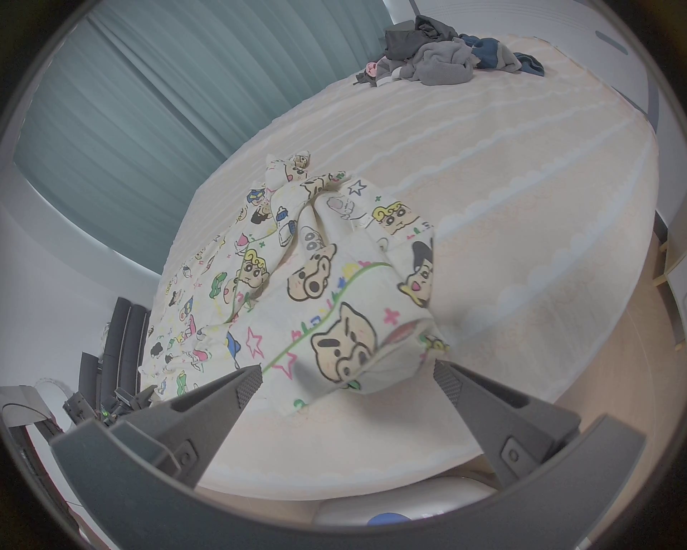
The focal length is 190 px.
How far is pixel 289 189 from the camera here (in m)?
0.213

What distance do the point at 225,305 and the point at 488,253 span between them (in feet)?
0.960

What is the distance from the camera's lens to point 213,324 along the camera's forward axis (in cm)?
21.6

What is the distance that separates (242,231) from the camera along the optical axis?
0.290 m

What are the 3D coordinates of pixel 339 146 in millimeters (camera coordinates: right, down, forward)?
(-7, -234, 297)

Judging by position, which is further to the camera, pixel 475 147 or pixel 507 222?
pixel 475 147

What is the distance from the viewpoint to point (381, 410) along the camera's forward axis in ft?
0.346

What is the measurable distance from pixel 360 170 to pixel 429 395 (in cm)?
25.9

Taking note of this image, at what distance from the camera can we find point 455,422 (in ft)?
0.281

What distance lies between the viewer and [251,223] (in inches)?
10.72

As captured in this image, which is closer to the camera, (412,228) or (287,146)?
(412,228)

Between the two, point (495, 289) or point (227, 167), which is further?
point (227, 167)

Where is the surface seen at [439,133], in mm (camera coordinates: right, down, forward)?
(134, -198, 202)

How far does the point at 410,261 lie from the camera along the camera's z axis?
13.8cm

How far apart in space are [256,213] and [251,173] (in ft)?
1.028

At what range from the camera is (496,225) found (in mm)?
123

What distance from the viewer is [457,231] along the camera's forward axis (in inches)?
5.40

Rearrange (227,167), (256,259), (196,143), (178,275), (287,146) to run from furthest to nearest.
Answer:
(196,143)
(227,167)
(287,146)
(178,275)
(256,259)

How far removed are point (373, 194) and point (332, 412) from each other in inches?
8.28

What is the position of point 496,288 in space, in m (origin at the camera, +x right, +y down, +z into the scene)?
(0.107, 0.009, 0.107)

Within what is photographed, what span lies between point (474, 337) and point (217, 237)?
0.411 meters

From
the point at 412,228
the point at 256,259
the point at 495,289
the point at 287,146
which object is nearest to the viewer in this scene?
the point at 495,289

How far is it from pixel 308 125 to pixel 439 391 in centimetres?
66.5
